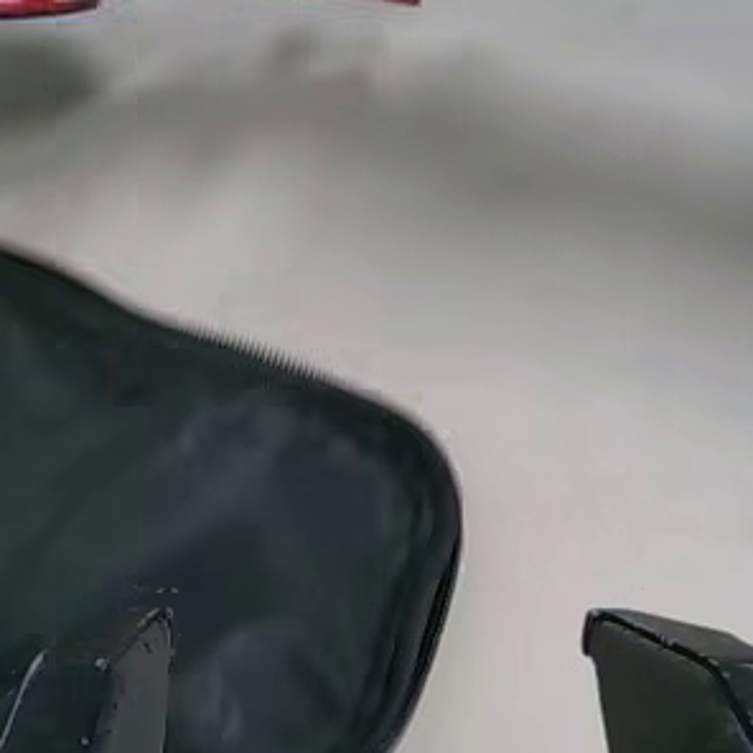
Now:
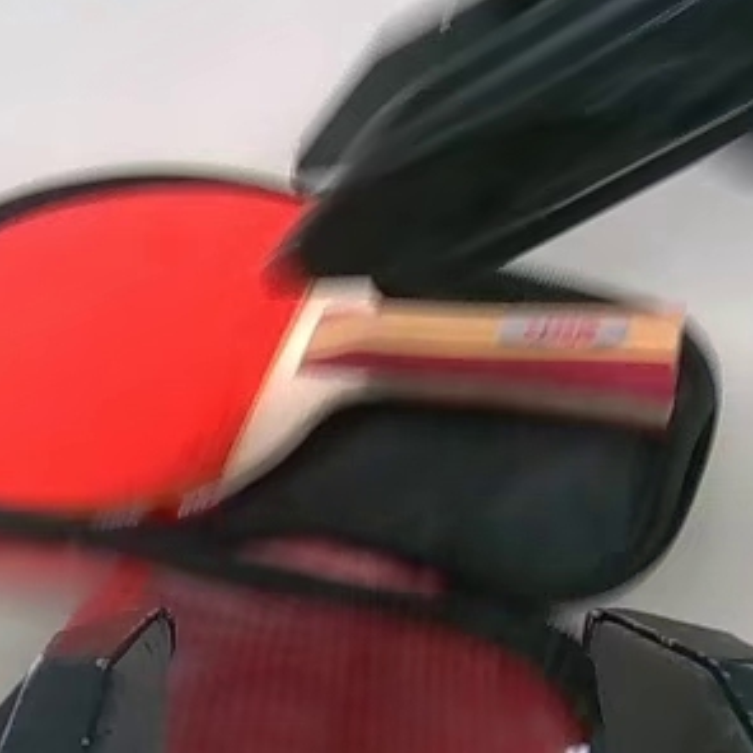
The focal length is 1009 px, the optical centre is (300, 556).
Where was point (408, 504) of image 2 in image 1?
hidden
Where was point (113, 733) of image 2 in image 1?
on the gripper
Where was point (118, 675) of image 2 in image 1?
on the gripper
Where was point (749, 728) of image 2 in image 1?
on the gripper
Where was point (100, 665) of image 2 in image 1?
on the gripper
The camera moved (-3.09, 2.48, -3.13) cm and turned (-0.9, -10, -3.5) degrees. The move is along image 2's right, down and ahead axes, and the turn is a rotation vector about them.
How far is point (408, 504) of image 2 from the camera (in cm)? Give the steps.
Same point in image 1: hidden, so can't triangulate
Depth ≈ 25.5 cm
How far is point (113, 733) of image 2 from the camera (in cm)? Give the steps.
Same point in image 1: it moves with the camera, so can't triangulate
Depth ≈ 7.3 cm
